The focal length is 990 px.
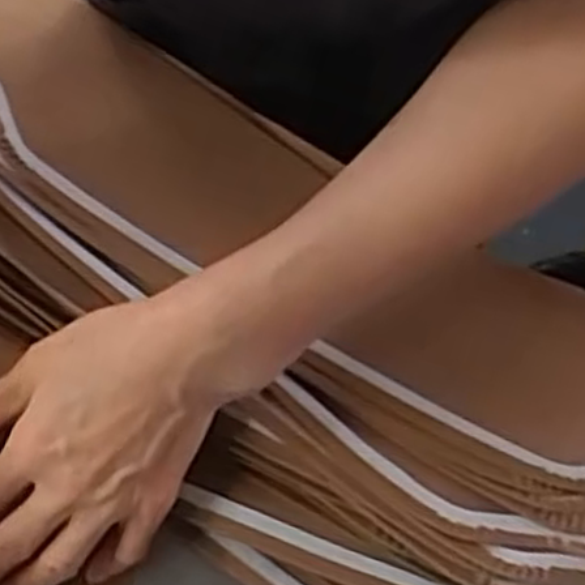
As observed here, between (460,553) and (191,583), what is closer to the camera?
(460,553)

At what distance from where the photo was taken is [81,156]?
1.633 ft

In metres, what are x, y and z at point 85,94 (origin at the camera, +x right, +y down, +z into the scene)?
(-0.106, -0.101, 0.502)

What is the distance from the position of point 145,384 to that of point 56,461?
0.050 meters

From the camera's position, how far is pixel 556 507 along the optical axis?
43.4cm

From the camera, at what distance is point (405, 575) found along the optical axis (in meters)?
0.436

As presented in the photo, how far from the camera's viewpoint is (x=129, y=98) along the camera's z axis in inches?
20.00

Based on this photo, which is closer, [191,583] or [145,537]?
[145,537]

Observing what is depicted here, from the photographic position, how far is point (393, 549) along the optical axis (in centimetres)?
43.3

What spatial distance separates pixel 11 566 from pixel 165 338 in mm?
134

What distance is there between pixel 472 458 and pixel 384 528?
4.9cm

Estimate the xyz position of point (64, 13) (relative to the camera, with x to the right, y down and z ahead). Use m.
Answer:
(-0.118, -0.145, 0.509)

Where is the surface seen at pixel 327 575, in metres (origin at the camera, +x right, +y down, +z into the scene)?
(0.015, 0.128, 0.449)

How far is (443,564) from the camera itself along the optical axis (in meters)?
0.423

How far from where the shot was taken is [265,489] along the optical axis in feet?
1.451

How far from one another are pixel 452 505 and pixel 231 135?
0.216 meters

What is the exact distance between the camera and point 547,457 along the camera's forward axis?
45.5 centimetres

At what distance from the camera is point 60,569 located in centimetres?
41.3

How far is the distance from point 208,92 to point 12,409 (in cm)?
20.0

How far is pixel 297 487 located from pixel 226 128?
0.190 m
